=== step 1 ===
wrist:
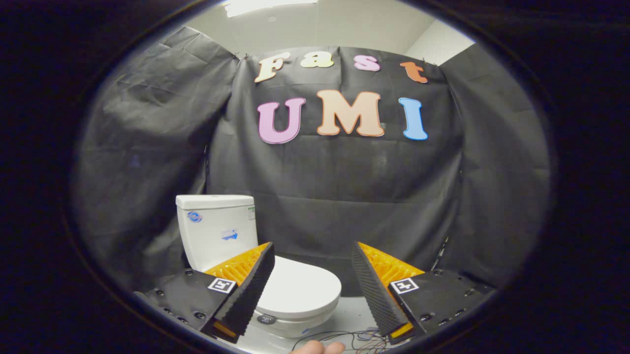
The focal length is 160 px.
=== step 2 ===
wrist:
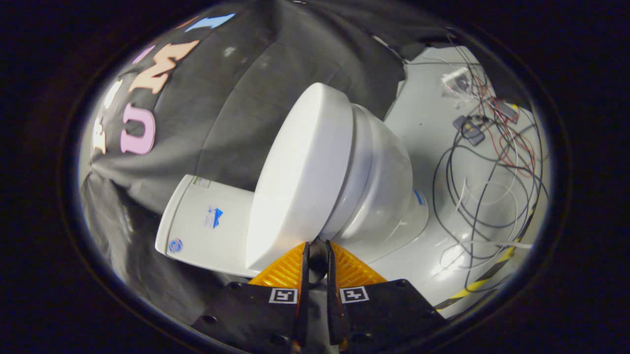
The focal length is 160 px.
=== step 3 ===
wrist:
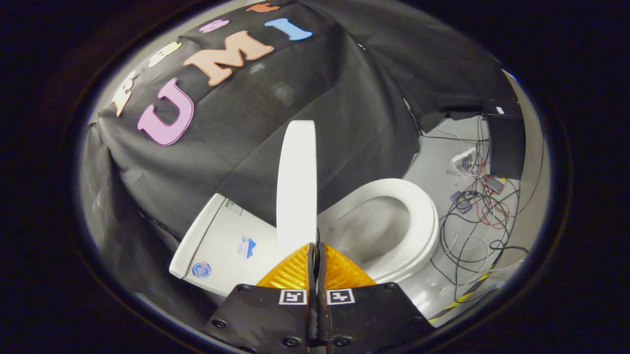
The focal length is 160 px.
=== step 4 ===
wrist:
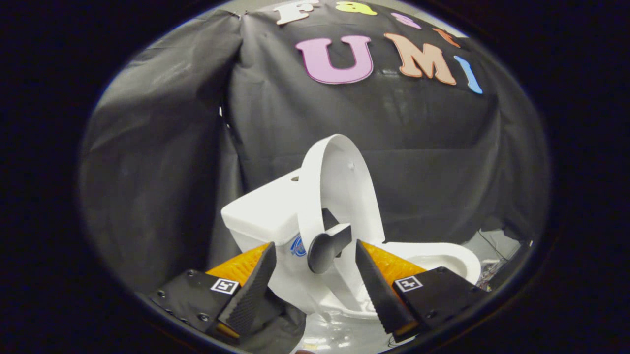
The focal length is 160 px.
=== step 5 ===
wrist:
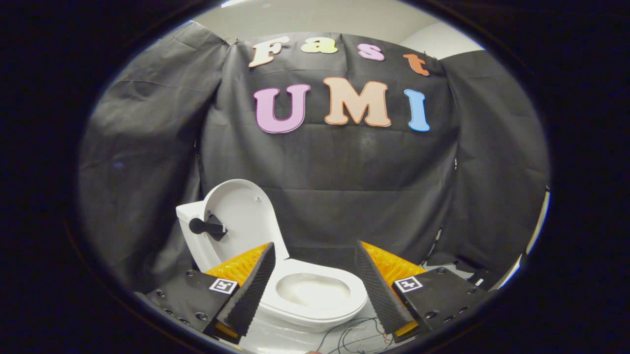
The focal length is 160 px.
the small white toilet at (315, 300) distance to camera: 0.469 metres.
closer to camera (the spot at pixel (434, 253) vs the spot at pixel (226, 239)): The spot at pixel (226, 239).
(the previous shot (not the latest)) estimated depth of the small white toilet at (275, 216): 0.186 metres.
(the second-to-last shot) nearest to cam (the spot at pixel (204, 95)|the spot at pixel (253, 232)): The spot at pixel (253, 232).
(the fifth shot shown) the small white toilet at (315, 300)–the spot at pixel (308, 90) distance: 1.134 metres.
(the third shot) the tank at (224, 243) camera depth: 0.355 metres.
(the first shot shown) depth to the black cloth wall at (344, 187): 0.881 metres.
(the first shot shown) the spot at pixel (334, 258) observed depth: 0.872 metres.
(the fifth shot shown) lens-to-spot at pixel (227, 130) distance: 0.786 metres.
